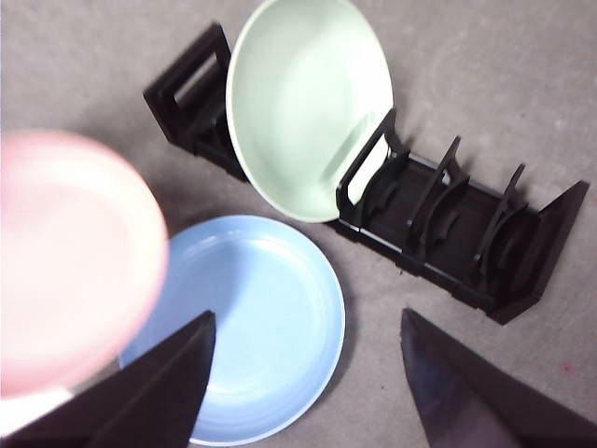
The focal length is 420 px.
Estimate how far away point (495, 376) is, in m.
0.083
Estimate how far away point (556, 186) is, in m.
0.440
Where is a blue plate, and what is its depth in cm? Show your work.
Location: (253, 317)
Opposite edges: (159, 298), (332, 374)
Span in pixels = √((332 − 159)² + (374 − 298)²) = 189 px
True span ≈ 17.6 cm
Distance = focal length × true span ÷ span in pixels = 420 × 17.6 ÷ 189 = 39.1 cm
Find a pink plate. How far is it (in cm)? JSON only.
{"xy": [74, 252], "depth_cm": 34.4}
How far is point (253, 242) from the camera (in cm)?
41.6
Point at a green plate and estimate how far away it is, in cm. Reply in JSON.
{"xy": [308, 104], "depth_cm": 39.9}
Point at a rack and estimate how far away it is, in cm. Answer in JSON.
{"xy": [466, 243], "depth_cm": 41.0}
